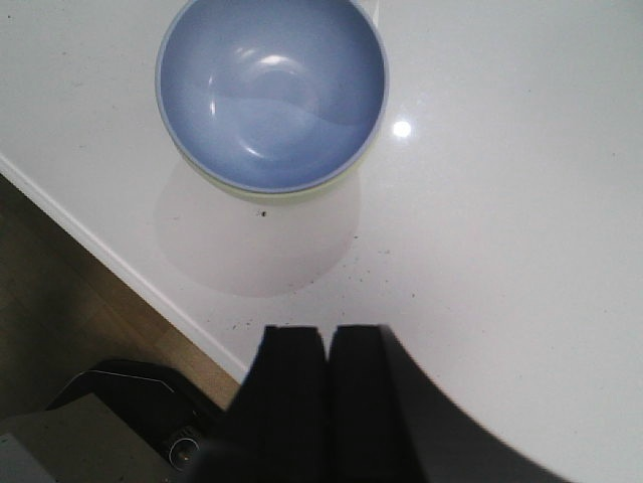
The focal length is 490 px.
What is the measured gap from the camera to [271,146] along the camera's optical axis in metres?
0.34

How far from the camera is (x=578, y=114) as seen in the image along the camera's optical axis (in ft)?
1.21

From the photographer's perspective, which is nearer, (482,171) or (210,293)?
(210,293)

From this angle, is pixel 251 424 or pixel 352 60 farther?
pixel 352 60

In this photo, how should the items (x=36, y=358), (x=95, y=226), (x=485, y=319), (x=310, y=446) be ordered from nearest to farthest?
(x=310, y=446) < (x=485, y=319) < (x=95, y=226) < (x=36, y=358)

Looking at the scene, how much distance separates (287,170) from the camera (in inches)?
12.92

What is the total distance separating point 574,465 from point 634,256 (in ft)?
0.46

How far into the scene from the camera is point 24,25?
394 millimetres

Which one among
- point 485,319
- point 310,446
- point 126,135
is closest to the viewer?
point 310,446

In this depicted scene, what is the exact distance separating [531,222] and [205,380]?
2.743 feet

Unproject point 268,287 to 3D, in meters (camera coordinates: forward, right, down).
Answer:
(0.322, -0.032, 0.037)

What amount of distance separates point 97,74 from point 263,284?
0.21 meters

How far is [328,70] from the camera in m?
0.34

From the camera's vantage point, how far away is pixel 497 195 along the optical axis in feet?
1.13

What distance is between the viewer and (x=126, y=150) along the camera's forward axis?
14.02 inches

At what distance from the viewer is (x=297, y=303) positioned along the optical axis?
31.9 centimetres

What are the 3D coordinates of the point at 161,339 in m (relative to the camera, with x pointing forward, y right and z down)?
(1.045, -0.330, 0.230)

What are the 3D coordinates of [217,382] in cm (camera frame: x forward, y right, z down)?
(101.5, -20.6, 31.2)

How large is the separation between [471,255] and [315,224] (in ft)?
0.35

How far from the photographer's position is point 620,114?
14.52 inches

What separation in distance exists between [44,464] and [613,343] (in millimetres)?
651

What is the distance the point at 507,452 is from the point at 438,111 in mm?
326

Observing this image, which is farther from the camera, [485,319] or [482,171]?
[482,171]
